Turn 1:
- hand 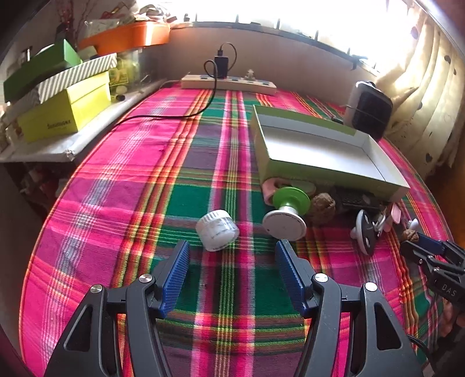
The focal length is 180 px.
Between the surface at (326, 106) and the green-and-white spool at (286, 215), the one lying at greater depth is the surface at (326, 106).
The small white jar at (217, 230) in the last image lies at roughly eleven centimetres from the camera.
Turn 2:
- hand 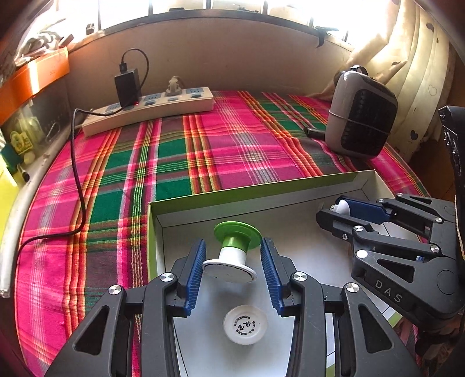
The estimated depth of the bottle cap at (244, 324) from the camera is eight centimetres.
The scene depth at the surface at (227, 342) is nine centimetres.
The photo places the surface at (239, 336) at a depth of eight centimetres.
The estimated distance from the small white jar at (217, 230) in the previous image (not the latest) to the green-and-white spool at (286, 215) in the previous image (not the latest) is five centimetres.
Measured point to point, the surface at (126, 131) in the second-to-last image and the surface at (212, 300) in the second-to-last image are twenty-six centimetres apart.
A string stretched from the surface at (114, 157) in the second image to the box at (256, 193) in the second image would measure nineteen centimetres.
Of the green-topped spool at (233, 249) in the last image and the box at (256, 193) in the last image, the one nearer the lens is the green-topped spool.
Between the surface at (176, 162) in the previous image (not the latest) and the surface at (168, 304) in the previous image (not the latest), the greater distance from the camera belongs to the surface at (176, 162) in the previous image (not the latest).
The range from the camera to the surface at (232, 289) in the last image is eleven centimetres.
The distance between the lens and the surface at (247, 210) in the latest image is fifteen centimetres.
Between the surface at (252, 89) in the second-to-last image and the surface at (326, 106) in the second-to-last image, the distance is twenty-five centimetres.
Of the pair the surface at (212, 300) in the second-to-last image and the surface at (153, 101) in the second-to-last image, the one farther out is the surface at (153, 101) in the second-to-last image.
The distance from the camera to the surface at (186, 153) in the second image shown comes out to twenty centimetres.
